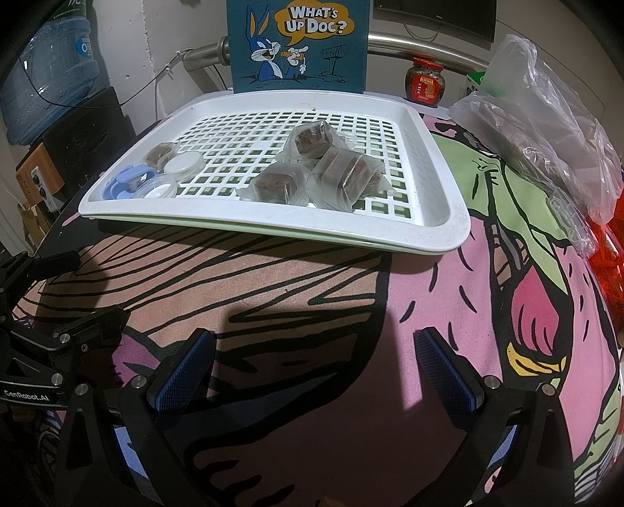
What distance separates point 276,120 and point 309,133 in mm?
144

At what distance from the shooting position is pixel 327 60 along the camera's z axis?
0.316 m

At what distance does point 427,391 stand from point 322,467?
60mm

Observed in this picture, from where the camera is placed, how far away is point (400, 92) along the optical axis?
41.2 cm

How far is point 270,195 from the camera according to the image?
14.5 cm

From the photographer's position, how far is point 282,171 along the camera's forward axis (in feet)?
0.471

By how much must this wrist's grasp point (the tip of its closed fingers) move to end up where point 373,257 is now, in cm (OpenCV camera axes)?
(3.5, -3.9, 1.3)

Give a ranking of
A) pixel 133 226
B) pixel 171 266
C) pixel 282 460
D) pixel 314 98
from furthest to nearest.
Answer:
pixel 314 98 > pixel 133 226 > pixel 171 266 > pixel 282 460

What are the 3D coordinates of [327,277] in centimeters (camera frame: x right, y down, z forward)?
(0.8, 0.9, 13.5)

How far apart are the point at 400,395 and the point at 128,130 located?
0.676m

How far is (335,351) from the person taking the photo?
0.359 ft

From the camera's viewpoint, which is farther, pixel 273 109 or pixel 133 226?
pixel 273 109

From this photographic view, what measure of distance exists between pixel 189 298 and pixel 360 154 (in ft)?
0.423

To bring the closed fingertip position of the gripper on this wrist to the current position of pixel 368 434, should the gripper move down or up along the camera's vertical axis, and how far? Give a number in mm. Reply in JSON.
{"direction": "down", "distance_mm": 40}

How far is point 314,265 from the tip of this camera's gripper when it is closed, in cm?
3.6

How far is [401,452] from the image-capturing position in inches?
3.02

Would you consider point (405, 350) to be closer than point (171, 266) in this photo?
Yes

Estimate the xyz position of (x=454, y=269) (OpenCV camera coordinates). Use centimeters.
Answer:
(9.1, 0.5, 13.6)

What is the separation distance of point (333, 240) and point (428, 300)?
2.59 inches

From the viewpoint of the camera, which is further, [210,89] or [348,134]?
[210,89]

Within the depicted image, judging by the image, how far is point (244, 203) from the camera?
11.6 cm

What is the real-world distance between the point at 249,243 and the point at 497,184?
0.845ft

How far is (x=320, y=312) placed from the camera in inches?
4.82

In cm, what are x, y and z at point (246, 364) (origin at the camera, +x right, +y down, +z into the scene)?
(-3.3, 4.9, 10.6)

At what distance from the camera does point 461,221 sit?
113mm

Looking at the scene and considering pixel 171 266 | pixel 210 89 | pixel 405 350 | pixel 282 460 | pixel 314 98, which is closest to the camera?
pixel 282 460

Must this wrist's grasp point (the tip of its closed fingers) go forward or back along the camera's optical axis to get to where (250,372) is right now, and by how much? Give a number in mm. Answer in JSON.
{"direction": "back", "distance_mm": 26}
